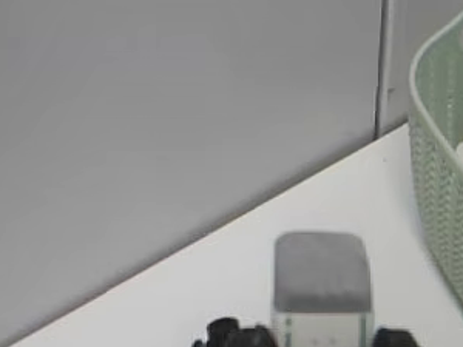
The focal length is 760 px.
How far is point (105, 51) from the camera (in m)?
0.239
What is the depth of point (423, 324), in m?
0.298
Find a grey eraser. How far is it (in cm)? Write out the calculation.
Location: (323, 267)
Edge pixels: (275, 272), (369, 272)
Size in the image = 369 − 275 = 94 px
Actual size ≈ 1.6 cm
Distance = focal length × actual size / size in the image = 760 × 1.6 / 94 = 12.9 cm
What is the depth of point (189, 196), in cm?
31.0
